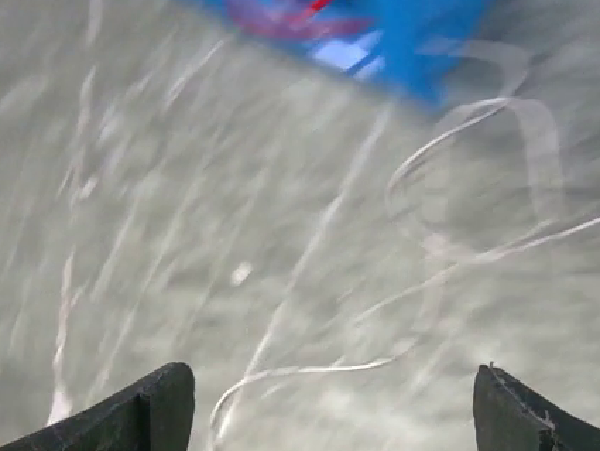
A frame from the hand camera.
[request] left or right to line up w/ the blue bin located at (x=422, y=3)?
[reply] Right.
[request] Suppose you drive the end effector forward by 75 millimetres. Would you still come up short of the blue bin located at (x=422, y=3)? Yes or no?
[reply] Yes.
